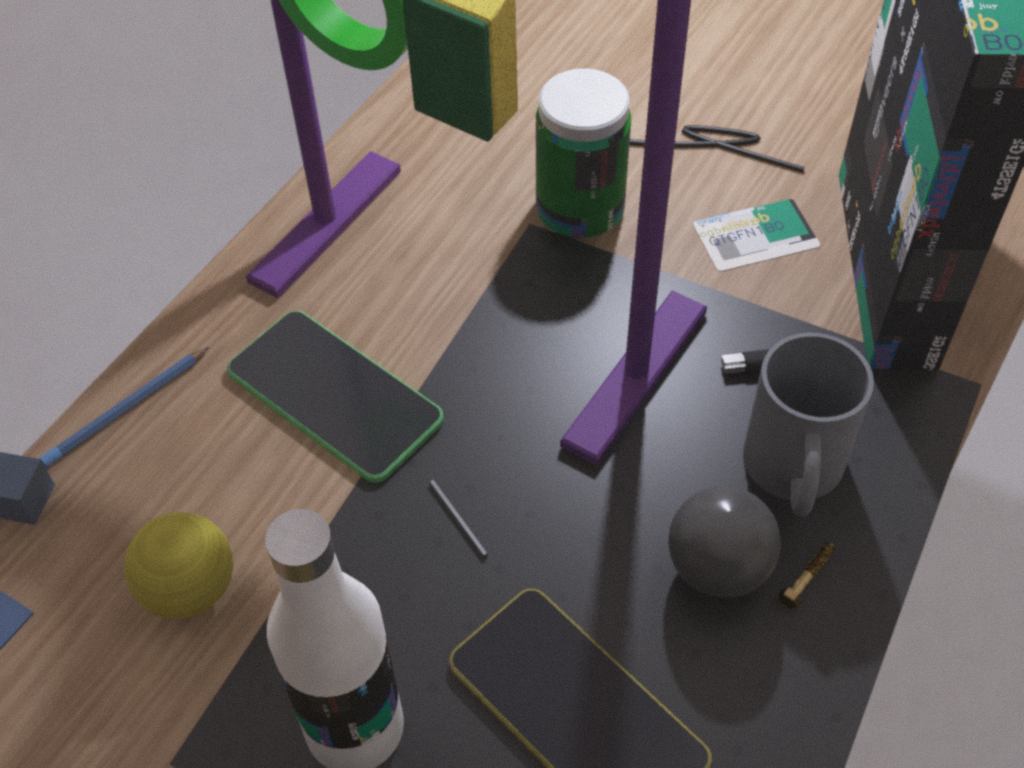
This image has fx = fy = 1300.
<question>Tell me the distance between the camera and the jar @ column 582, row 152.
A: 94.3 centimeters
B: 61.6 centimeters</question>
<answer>A</answer>
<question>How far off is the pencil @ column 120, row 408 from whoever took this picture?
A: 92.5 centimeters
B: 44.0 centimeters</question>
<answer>A</answer>
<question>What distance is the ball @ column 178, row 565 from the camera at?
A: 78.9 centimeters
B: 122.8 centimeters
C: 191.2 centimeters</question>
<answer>A</answer>
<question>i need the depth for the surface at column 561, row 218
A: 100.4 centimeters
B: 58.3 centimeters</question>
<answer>A</answer>
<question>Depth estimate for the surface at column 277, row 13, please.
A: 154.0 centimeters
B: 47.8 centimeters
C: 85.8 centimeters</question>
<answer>C</answer>
